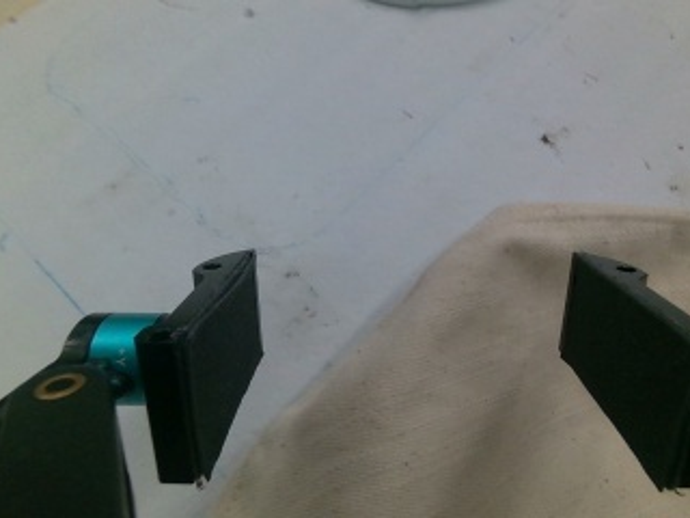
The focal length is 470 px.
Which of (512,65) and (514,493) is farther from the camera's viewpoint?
(512,65)

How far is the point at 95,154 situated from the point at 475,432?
188 mm

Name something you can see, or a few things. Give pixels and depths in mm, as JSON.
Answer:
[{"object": "cap", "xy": [514, 367], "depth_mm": 113}]

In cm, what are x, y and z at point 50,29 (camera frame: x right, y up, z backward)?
(-14.8, 11.6, -24.1)

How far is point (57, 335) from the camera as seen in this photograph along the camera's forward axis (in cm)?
17.0

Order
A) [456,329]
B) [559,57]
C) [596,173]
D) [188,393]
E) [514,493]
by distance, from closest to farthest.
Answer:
[188,393] < [456,329] < [514,493] < [596,173] < [559,57]

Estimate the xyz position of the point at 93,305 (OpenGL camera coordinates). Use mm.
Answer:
(-91, -17, -174)

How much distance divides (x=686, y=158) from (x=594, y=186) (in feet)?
0.132

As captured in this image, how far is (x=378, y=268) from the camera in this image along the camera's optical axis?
16.9 centimetres

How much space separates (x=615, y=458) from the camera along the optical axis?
128mm

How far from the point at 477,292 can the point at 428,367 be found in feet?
0.072

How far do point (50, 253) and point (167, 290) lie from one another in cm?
5.2

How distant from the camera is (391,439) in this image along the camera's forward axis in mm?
99

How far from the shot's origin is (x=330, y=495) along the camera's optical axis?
9.8 centimetres

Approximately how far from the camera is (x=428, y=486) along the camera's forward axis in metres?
0.097

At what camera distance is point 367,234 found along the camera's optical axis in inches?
6.89

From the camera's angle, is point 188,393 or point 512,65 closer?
point 188,393

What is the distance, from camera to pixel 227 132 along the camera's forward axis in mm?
202
